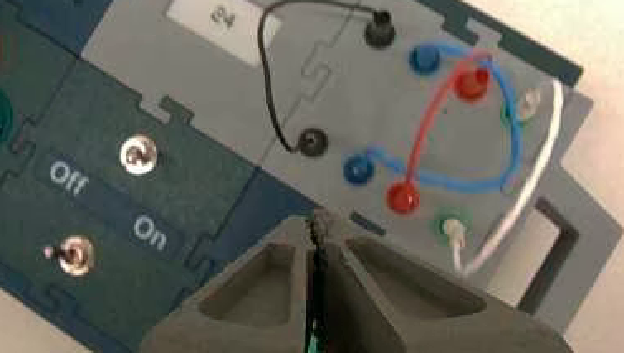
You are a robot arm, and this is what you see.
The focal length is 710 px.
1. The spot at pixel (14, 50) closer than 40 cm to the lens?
yes
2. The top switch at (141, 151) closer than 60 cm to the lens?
yes
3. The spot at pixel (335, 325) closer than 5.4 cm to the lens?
no
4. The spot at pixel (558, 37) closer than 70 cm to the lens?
yes
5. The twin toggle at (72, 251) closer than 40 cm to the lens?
yes
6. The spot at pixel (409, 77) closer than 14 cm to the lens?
no
